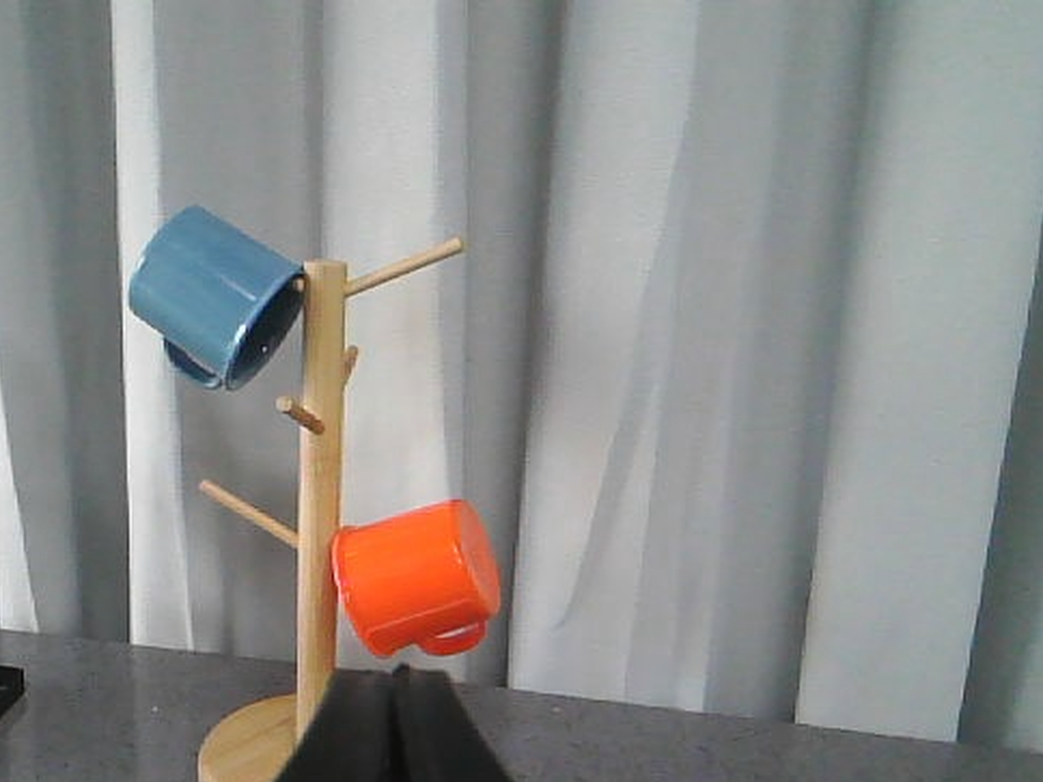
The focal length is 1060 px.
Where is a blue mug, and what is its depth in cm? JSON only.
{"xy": [212, 289], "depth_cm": 52.1}
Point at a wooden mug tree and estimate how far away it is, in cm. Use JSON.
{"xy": [251, 744], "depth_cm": 62.0}
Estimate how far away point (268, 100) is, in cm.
65.9
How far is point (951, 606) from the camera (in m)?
0.632
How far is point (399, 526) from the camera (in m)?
0.560
